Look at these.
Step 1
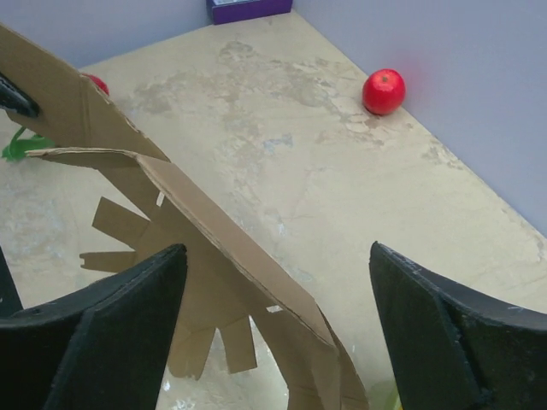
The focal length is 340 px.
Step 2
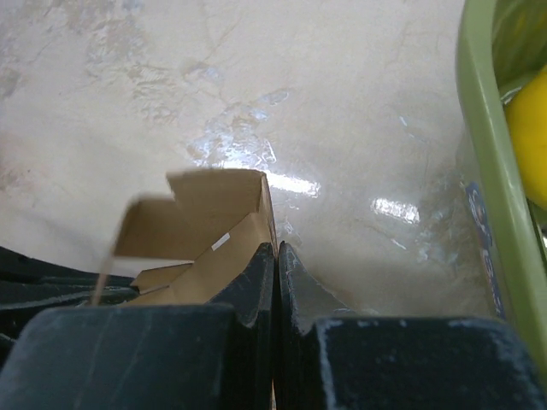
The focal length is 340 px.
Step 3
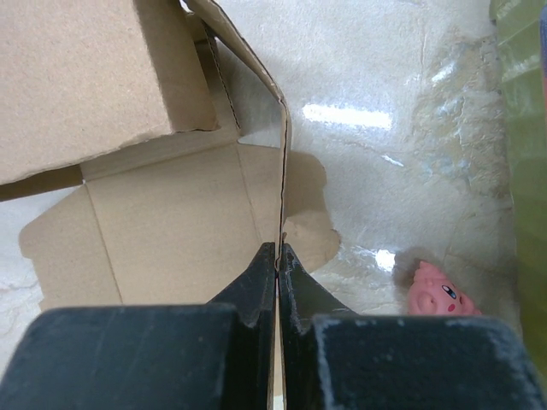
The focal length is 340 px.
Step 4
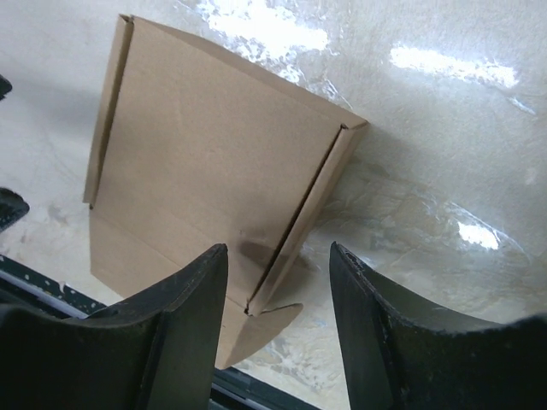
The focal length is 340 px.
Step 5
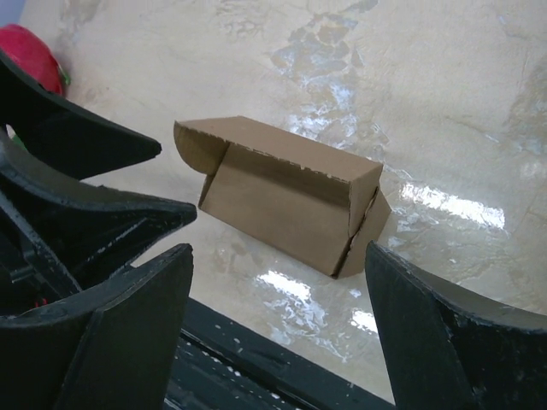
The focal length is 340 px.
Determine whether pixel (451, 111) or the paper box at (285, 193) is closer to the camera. The paper box at (285, 193).
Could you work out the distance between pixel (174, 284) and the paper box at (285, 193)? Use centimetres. ~10.5 centimetres.
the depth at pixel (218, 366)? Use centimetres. ~32.5 centimetres.
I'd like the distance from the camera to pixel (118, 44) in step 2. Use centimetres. ~39.1 centimetres.
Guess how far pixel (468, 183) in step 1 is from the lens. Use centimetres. ~58.3 centimetres.
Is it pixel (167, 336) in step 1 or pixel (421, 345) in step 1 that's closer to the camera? Pixel (421, 345) in step 1.
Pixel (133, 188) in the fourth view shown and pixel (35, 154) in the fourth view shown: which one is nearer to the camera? Pixel (133, 188) in the fourth view shown.
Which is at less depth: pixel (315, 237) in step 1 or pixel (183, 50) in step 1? Pixel (315, 237) in step 1.
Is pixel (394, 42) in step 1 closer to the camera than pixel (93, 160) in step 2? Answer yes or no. No.
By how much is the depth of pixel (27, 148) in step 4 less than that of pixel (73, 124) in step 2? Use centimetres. 12.3 centimetres.
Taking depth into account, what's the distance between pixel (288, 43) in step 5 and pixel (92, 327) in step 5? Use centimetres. ~33.8 centimetres.
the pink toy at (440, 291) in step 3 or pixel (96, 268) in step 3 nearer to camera The pink toy at (440, 291) in step 3.
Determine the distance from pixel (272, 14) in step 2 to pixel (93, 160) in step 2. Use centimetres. ~25.3 centimetres.
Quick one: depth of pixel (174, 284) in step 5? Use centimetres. ~12.5 centimetres.
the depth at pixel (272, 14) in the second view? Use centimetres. ~32.4 centimetres.
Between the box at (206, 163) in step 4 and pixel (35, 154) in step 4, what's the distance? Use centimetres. ~21.3 centimetres.
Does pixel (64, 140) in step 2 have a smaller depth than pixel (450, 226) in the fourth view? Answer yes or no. No.
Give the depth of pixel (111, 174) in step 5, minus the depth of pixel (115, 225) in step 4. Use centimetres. 23.5 centimetres.
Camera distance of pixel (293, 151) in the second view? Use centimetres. ~29.9 centimetres.
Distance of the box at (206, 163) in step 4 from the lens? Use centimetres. ~15.0 centimetres.
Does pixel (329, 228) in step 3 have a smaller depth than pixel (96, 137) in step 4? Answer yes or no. No.
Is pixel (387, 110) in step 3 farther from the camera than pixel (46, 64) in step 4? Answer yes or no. No.
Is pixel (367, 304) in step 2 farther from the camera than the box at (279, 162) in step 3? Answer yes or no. Yes.
